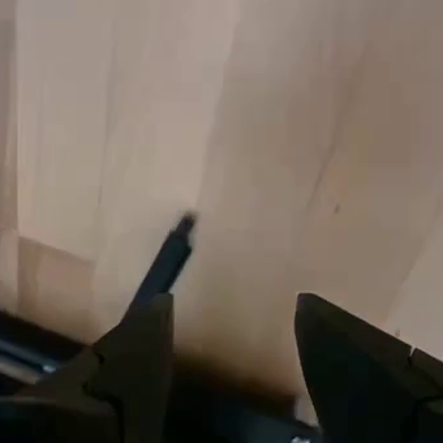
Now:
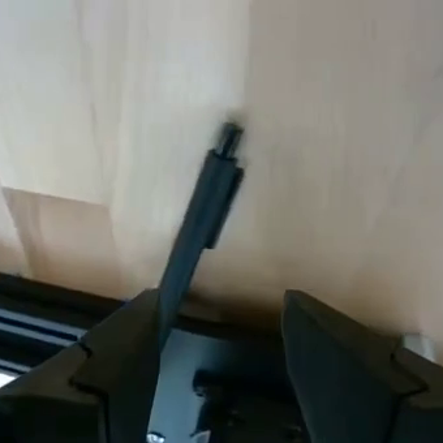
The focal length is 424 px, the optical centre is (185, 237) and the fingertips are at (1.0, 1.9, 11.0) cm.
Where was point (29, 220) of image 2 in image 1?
[29, 267]
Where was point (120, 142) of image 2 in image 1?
[114, 217]
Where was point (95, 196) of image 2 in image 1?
[88, 253]
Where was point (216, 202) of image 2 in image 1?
[170, 268]
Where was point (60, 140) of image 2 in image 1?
[73, 209]
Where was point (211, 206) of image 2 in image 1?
[166, 270]
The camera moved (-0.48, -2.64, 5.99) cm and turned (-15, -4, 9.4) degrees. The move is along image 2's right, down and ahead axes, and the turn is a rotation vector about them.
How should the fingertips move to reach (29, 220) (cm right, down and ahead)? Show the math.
Same point in image 1: (29, 267)
Lens distortion: small
Without the rotation = (29, 267) rotated by (15, 4, -9.4) degrees = (58, 179)
Parallax in y = 179 - 220 = -41 px
Pixels from centre = 179 - 237 = -58 px
Depth = (focal length * move down - pixels from centre * move ahead) / parallax = (424 * (-2.64) - (-58) * 5.99) / (-41) = (-1119.36 - (-347.42)) / (-41) = -771.94 / (-41) = 18.8 cm
Right of the camera = (x - centre x) * depth / focal length = (29 - 185) * 18.8 / 424 = -6.9 cm
Down from the camera = (y - centre y) * depth / focal length = (220 - 237) * 18.8 / 424 = -0.8 cm
Offset = (right, down, depth) - fingertips = (-6.9, -0.8, 18.8) - (1.0, 1.9, 11.0) = (-7.9, -2.7, 7.8) cm
Between the fingers? no
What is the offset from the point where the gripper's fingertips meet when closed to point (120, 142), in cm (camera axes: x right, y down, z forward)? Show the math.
Same point in image 1: (114, 217)
Lens distortion: small
Without the rotation = (114, 217) rotated by (15, 4, -9.4) degrees = (130, 113)
Parallax in y = 113 - 142 = -29 px
Pixels from centre = 113 - 237 = -124 px
Depth = (focal length * move down - pixels from centre * move ahead) / parallax = (424 * (-2.64) - (-124) * 5.99) / (-29) = (-1119.36 - (-742.76)) / (-29) = -376.6 / (-29) = 13.0 cm
Right of the camera = (x - centre x) * depth / focal length = (120 - 185) * 13.0 / 424 = -2.0 cm
Down from the camera = (y - centre y) * depth / focal length = (142 - 237) * 13.0 / 424 = -2.9 cm
Offset = (right, down, depth) - fingertips = (-2.0, -2.9, 13.0) - (1.0, 1.9, 11.0) = (-3.0, -4.8, 2.0) cm
Between the fingers? no
